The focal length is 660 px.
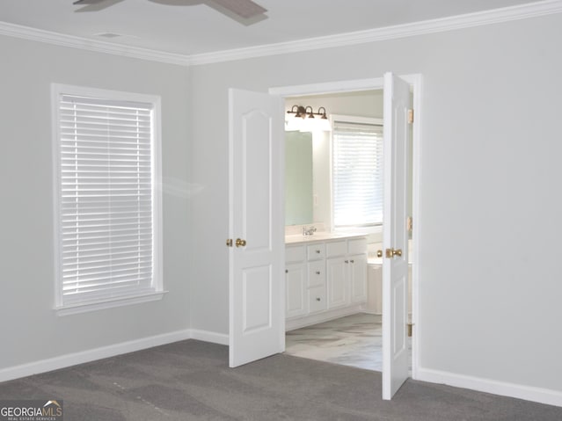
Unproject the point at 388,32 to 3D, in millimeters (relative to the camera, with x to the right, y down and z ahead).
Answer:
(756, -1252, 4636)

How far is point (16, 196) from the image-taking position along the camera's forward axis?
4.63 meters

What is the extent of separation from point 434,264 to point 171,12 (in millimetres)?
2420

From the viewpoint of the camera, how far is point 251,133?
4.96m

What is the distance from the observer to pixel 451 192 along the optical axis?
4445 millimetres

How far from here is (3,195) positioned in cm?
456

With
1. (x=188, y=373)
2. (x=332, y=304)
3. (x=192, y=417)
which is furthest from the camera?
(x=332, y=304)

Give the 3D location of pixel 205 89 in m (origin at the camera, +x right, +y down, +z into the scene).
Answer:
(-0.66, -1.06, 5.72)

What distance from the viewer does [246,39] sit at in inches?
199

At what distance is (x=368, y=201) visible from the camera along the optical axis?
7718mm

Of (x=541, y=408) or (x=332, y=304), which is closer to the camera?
(x=541, y=408)

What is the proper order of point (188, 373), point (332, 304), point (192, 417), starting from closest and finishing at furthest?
1. point (192, 417)
2. point (188, 373)
3. point (332, 304)

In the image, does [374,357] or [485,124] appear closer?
[485,124]

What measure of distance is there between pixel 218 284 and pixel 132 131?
4.88 ft

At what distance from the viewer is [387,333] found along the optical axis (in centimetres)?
409

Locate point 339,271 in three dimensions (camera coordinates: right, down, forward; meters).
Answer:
(0.59, 0.62, 6.67)

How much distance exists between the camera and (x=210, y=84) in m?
5.68

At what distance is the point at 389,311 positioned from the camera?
13.4ft

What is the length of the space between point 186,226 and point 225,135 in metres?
0.89

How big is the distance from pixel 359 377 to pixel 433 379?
0.51m

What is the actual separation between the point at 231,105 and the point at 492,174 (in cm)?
189

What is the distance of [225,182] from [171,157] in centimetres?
52

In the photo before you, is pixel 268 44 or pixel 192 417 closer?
pixel 192 417
